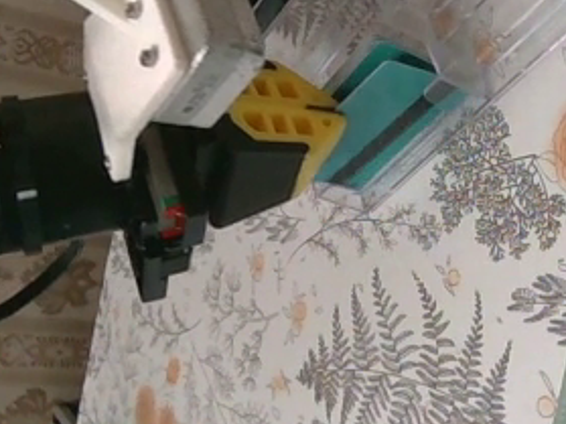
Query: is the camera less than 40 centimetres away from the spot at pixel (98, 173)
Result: yep
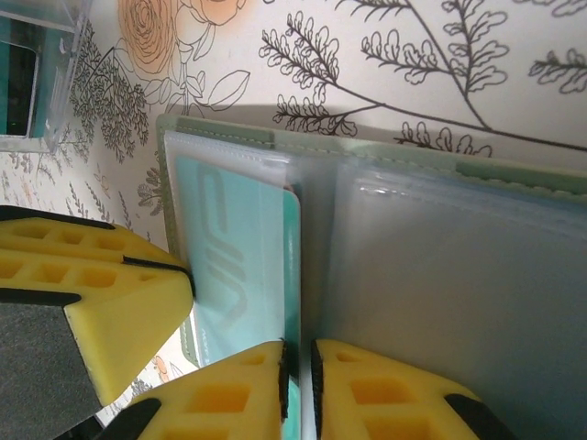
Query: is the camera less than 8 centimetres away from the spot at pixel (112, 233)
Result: nope
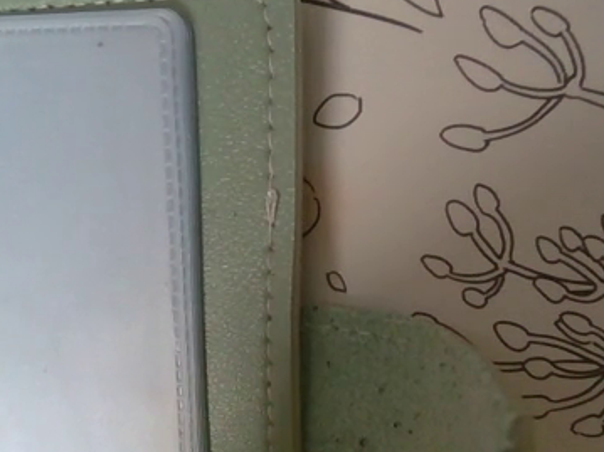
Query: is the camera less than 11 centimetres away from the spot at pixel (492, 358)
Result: yep
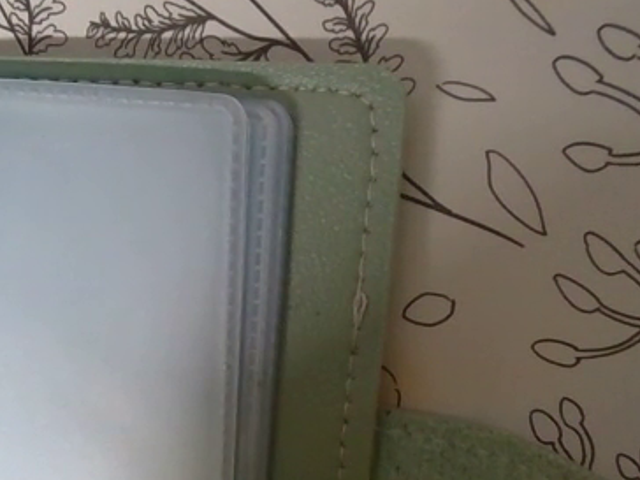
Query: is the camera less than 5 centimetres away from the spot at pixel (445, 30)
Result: nope
